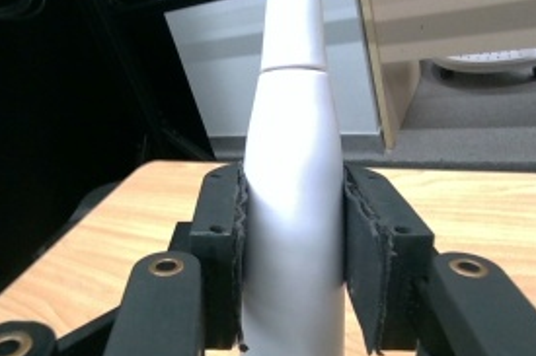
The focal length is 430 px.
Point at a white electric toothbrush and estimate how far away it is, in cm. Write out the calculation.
Position in the image: (293, 294)
Opposite edges: (246, 172), (341, 174)
Size in pixels = √((341 − 246)² + (174 − 172)²) = 95 px
Physical size ≈ 2.2 cm
Distance from the camera = focal length × physical size ÷ size in pixels = 430 × 2.2 ÷ 95 = 10.0 cm
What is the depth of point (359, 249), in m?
0.087
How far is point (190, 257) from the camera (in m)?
0.072
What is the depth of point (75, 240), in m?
0.477
